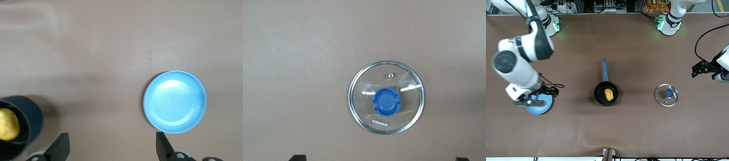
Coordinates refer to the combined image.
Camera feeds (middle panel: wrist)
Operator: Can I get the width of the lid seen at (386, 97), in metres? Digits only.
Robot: 0.172
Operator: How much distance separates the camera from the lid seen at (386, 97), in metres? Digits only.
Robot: 0.528
